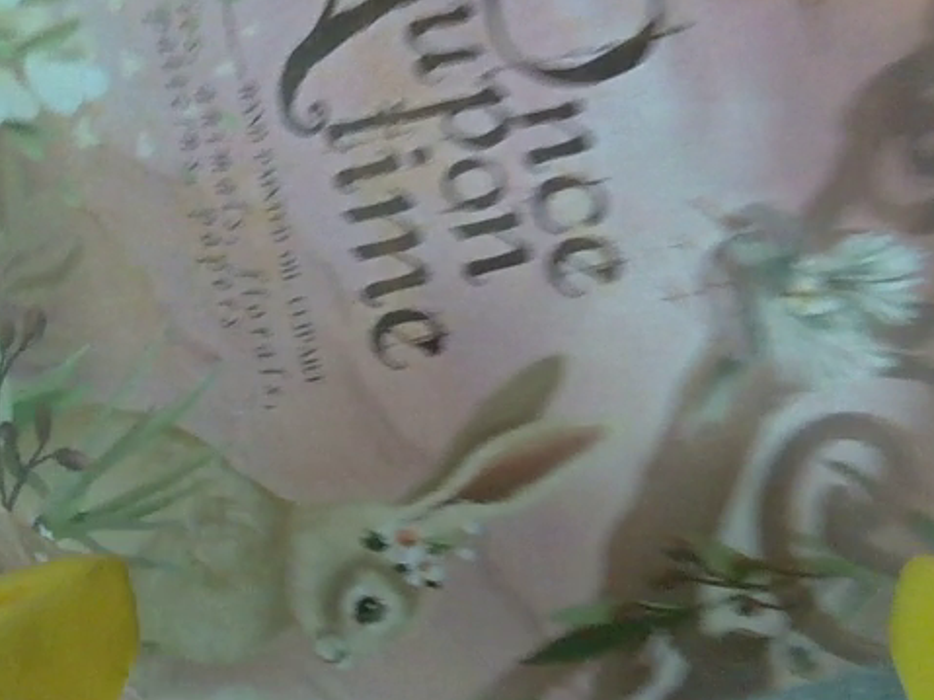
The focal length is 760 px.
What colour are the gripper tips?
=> The gripper tips are yellow.
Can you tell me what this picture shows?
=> It shows a close-up of a pink printed surface with painted animals, flowers, leaves and decorative lettering, with yellow gripper tips at the bottom corners.
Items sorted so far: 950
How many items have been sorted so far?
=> 950 items
Does the pink floral box at (523, 234) lie closer than 8.8cm to the tips of the claw? Answer in JSON.
=> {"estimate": true}
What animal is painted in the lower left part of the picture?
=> A rabbit
